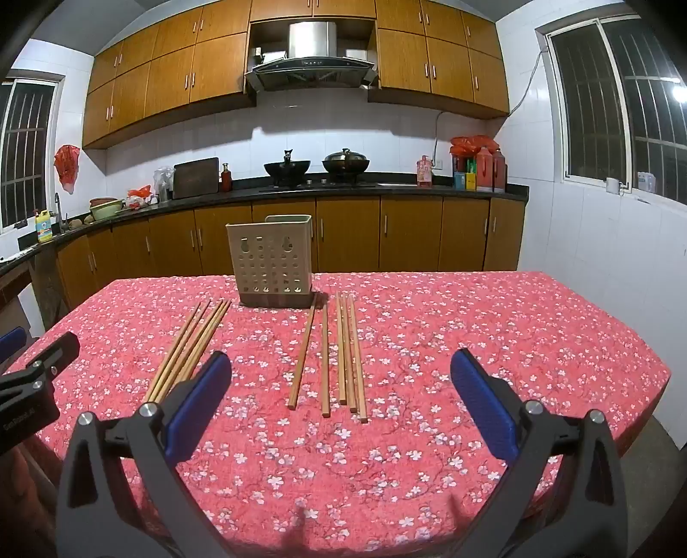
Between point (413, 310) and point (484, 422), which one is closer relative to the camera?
point (484, 422)

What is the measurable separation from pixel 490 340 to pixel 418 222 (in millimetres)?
1360

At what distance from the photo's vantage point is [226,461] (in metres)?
0.170

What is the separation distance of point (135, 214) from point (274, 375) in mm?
1790

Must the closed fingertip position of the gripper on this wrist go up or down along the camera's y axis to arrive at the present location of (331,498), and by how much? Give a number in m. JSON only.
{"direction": "down", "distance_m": 0.128}

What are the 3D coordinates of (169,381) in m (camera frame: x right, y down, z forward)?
(-0.204, 0.120, 0.247)

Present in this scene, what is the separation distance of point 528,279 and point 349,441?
602 mm

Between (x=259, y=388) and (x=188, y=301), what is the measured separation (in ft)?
0.965

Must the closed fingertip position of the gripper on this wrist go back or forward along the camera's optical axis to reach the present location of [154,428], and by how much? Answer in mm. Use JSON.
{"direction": "back", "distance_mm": 76}

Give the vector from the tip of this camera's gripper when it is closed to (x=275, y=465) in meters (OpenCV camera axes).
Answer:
(-0.056, 0.117, 0.045)

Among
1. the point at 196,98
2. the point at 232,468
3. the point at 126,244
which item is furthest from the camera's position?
the point at 126,244

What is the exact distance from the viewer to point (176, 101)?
1.266 meters

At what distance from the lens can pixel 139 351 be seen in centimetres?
29.4

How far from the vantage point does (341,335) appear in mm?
355

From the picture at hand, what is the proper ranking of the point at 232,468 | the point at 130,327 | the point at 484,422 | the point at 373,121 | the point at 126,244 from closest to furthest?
1. the point at 484,422
2. the point at 232,468
3. the point at 130,327
4. the point at 126,244
5. the point at 373,121

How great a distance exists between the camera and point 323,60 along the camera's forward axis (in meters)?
1.242

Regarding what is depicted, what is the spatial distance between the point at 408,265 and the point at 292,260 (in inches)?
54.16

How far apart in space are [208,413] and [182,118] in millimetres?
2377

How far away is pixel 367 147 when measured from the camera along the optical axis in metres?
1.905

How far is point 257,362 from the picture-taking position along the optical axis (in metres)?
0.302

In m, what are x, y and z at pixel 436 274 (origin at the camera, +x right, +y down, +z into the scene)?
(0.217, -0.013, 0.585)

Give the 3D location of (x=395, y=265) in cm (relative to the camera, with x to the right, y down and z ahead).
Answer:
(34.1, -9.6, 167.5)

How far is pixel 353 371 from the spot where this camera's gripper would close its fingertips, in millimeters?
177

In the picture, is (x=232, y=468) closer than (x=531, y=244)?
Yes

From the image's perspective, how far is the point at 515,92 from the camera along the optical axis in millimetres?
1367

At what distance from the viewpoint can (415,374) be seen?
28.1cm

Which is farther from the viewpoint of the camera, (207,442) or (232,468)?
(207,442)
